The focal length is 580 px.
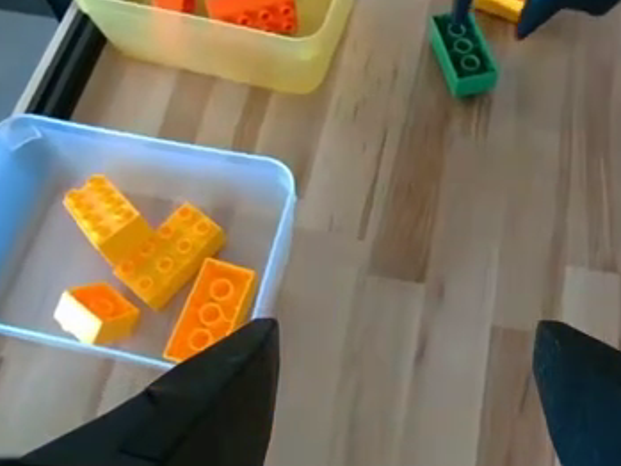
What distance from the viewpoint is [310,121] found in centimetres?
42.8

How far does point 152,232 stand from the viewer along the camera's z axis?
369mm

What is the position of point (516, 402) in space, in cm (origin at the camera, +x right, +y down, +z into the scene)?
(12.3, 10.1, 32.9)

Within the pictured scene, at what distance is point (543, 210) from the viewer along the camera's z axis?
1.253 feet

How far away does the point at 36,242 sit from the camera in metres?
0.400

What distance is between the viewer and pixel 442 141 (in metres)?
0.412

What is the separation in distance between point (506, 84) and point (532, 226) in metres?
0.121

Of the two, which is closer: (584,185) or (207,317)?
(207,317)

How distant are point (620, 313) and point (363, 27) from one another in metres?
0.290

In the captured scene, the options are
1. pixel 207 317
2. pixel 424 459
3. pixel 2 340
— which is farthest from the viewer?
pixel 2 340

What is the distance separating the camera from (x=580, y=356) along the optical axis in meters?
0.085

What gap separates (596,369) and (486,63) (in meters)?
0.379

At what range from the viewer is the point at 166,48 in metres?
0.440

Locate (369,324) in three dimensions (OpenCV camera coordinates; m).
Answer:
(0.037, 0.057, 0.358)

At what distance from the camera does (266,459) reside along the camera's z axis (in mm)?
329

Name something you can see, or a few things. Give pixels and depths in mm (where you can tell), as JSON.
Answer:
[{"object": "yellow bin", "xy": [219, 45], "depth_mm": 413}, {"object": "clear bin", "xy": [2, 230]}]

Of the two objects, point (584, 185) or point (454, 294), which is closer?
point (454, 294)

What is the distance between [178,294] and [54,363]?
8.4 centimetres
